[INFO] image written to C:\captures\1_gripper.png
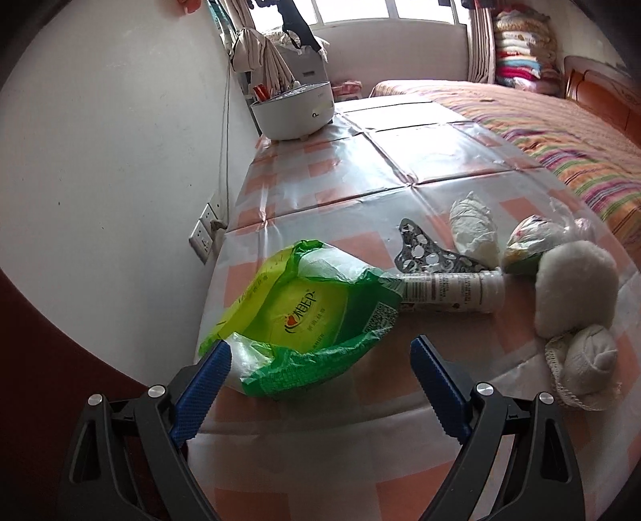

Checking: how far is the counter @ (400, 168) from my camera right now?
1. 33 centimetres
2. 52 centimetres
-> 1
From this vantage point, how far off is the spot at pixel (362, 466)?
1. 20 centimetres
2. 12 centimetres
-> 2
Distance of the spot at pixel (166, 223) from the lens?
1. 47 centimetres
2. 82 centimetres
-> 1
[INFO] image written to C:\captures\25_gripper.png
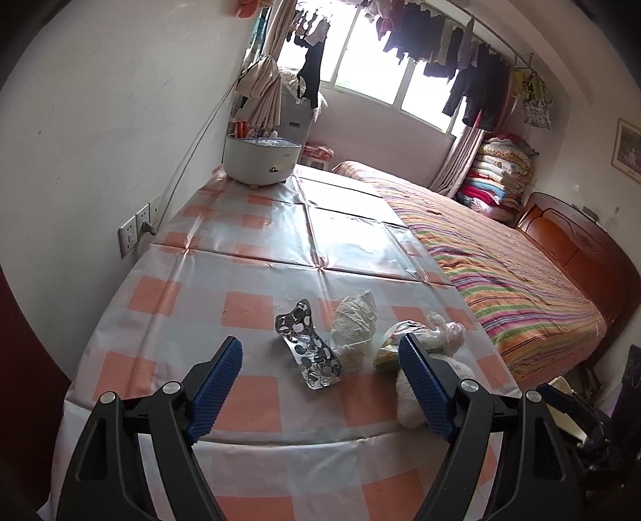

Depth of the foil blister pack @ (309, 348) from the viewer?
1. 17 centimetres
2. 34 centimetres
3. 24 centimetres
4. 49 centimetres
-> 3
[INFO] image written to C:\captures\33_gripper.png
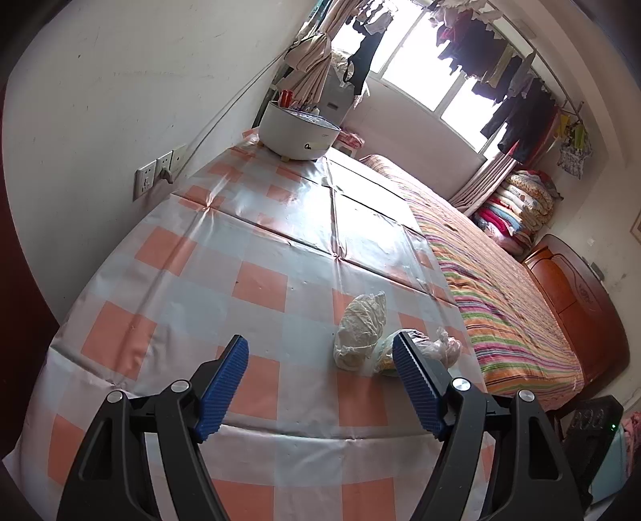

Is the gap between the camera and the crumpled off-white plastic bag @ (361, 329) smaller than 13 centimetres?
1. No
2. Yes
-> 1
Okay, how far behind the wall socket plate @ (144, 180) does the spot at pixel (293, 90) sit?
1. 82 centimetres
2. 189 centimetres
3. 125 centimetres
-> 1
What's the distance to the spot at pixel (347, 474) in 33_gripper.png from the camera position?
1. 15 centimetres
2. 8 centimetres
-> 1
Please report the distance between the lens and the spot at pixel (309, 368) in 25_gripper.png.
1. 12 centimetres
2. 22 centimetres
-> 2
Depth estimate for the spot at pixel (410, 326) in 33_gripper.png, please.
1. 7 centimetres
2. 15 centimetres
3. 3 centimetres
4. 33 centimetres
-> 4
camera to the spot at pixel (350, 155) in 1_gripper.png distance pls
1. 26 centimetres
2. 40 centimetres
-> 2
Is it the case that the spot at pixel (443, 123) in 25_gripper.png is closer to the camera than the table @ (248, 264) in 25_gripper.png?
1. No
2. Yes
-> 1
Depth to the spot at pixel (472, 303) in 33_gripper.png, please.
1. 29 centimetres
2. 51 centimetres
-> 2
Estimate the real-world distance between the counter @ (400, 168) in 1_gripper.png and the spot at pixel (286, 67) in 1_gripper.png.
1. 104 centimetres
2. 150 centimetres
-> 2
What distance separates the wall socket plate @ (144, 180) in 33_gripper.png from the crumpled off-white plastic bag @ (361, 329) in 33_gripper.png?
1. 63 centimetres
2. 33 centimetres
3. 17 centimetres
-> 1
